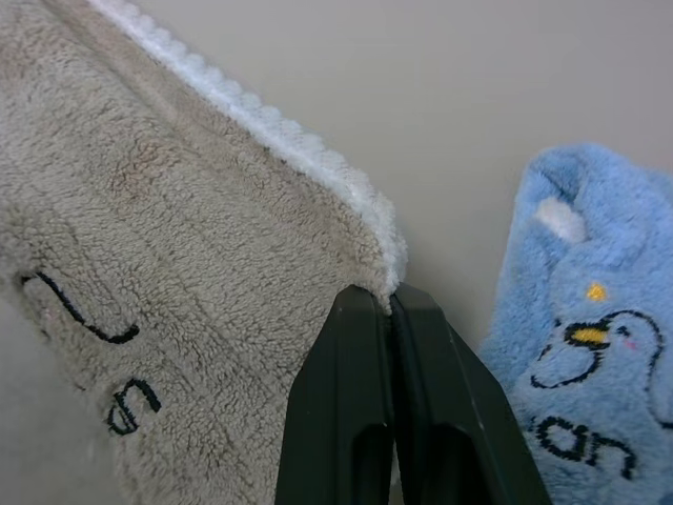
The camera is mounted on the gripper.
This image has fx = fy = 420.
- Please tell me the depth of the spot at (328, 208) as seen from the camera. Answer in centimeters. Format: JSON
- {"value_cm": 9.6}
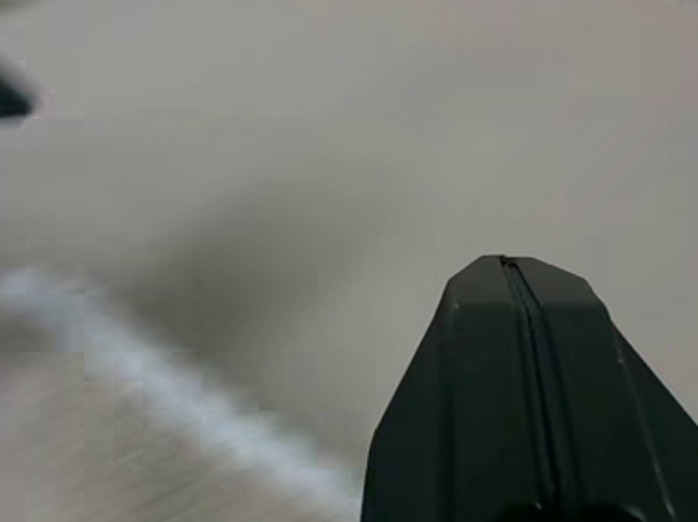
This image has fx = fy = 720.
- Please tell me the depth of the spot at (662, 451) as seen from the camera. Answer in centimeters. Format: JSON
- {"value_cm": 6.0}
